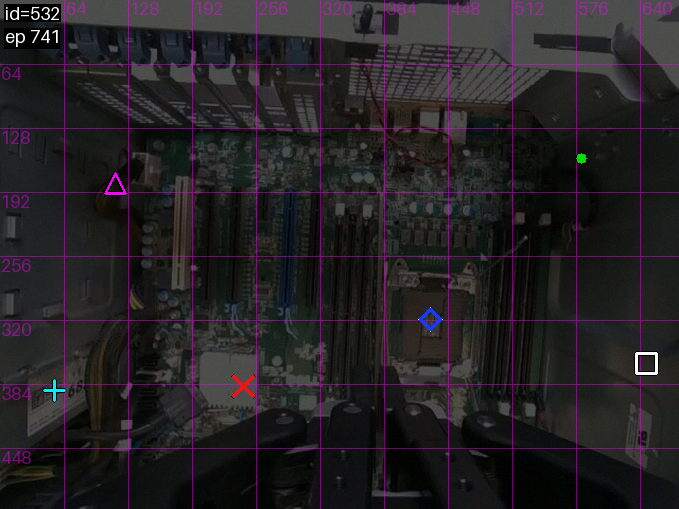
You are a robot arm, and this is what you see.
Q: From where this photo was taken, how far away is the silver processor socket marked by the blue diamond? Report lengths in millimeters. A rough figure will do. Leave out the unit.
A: 328
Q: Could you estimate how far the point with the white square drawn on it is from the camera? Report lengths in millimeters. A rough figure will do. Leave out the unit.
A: 231
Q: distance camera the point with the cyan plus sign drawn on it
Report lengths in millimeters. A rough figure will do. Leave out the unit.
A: 247
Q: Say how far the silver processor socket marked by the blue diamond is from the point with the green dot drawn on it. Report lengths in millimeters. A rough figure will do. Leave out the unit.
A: 160
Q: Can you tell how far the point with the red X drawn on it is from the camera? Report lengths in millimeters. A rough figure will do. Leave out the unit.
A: 325
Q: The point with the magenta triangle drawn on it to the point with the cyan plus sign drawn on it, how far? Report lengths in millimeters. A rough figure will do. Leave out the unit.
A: 129
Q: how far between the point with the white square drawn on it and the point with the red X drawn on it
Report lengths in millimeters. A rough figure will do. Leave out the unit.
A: 267
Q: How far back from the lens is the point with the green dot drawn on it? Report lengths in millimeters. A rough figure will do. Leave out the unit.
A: 293
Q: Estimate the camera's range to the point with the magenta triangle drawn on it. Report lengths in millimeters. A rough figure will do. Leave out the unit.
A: 255
